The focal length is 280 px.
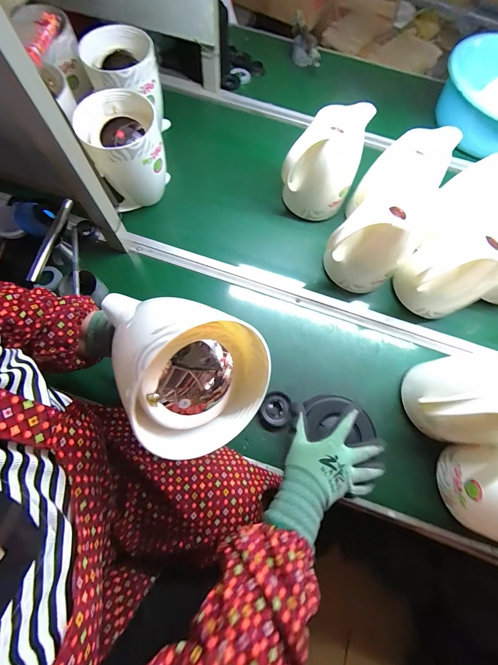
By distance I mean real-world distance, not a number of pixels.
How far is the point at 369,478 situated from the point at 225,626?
273 mm

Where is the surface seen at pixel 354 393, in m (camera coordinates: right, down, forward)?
(0.219, 0.125, 0.595)

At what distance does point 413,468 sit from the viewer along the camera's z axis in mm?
560

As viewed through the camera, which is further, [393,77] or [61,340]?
[393,77]

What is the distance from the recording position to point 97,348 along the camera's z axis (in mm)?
416

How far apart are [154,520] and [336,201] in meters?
0.712

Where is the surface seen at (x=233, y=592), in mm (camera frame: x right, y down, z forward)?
(-16, 256, 289)

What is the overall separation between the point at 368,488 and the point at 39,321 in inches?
21.01

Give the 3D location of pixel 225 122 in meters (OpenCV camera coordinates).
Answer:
(-0.068, -0.597, 0.760)

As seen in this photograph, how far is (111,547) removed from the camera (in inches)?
15.31

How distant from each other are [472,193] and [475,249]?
0.462ft

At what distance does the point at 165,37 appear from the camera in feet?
2.136

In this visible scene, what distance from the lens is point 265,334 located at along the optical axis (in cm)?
62.7

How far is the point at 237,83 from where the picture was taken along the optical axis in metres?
0.784

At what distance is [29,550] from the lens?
0.231m

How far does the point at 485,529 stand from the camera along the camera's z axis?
489 millimetres

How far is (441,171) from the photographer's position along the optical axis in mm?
554

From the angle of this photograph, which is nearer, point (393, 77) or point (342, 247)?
point (342, 247)

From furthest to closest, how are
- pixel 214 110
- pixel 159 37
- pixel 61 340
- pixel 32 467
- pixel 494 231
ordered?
pixel 214 110 → pixel 159 37 → pixel 494 231 → pixel 61 340 → pixel 32 467

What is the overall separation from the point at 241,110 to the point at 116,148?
0.483 metres

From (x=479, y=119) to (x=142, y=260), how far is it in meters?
0.953

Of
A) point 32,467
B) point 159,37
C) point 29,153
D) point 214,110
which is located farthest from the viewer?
point 214,110
